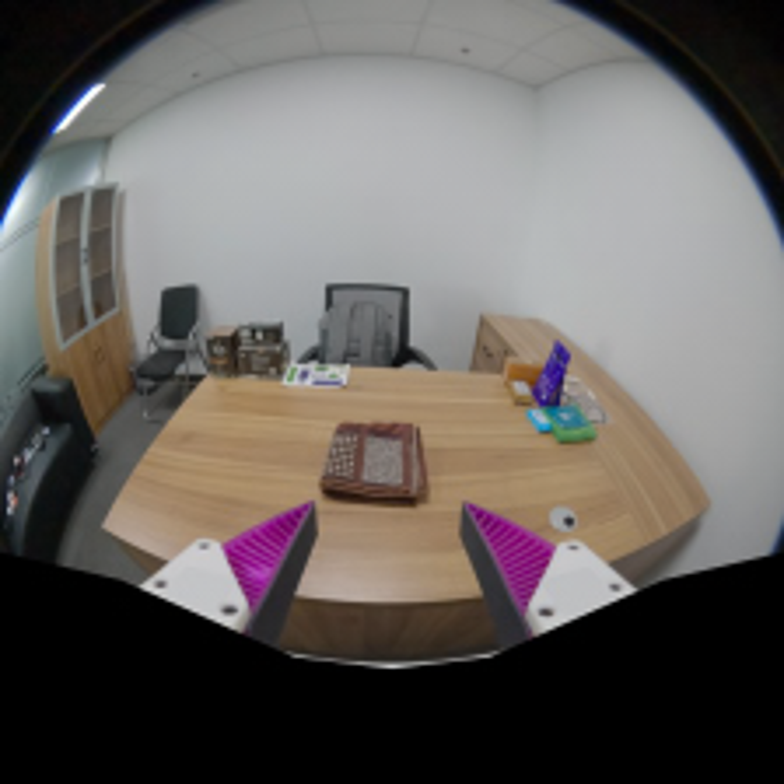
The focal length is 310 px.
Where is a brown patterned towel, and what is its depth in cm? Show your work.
Location: (376, 460)
Edge pixels: (327, 462), (421, 462)
Size in pixels = 421 - 327 = 94 px
Actual size ≈ 18.0 cm
Depth = focal length · actual size / size in pixels = 310 · 18.0 / 94 = 59.4 cm
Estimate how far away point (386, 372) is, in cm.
96.0
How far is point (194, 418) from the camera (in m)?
0.675
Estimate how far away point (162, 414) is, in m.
1.784
